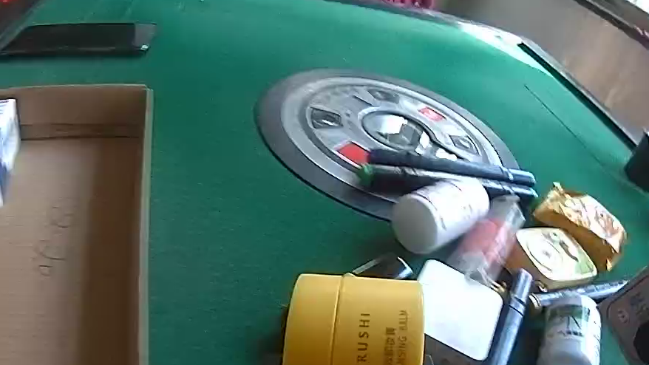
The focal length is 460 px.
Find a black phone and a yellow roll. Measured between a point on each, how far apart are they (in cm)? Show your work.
Black phone: at (75, 39), depth ~ 34.4 cm
Yellow roll: at (353, 349), depth ~ 10.2 cm
Offset in the image plane ~ 34.3 cm
Depth offset = 34.4 - 10.2 = 24.2 cm
Straight-line distance = sqrt(offset in the image plane**2 + depth offset**2) = sqrt(34.3**2 + 24.2**2) = 42.0 cm
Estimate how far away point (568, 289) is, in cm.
26.0
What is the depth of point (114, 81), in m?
0.32
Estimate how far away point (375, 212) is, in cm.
28.0
